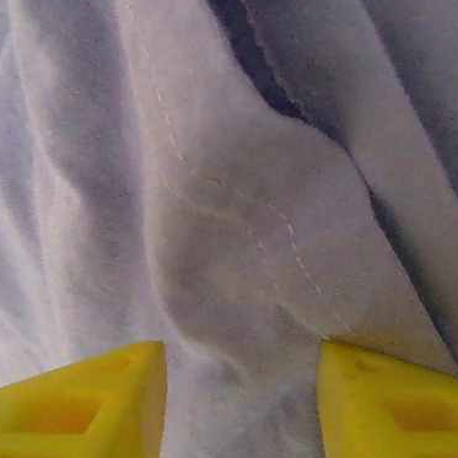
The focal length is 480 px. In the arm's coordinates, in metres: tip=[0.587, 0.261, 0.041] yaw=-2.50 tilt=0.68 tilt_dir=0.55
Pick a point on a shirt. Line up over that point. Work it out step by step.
Shirt: pixel (237, 224)
Where the gripper would land: (256, 351)
Error right in the picture ≈ -0.005 m
Error up in the picture ≈ 0.026 m
Picture right, in the arm's axes = (cos(yaw), sin(yaw)) = (cos(-2.50), sin(-2.50)) = (-0.801, -0.598)
Picture up, in the arm's axes = (-sin(yaw), cos(yaw)) = (0.598, -0.801)
Move = error right × picture right + error up × picture up = -0.005 × (-0.801, -0.598) + 0.026 × (0.598, -0.801) = (0.020, -0.018) m
Target = tip + move = (0.587, 0.261) + (0.020, -0.018) = (0.607, 0.243) m
Length of the move = √(0.020² + (-0.018)²) = 0.027 m
Lined up to begin with (within 0.02 m)? 0.027 ≥ 0.02, so no
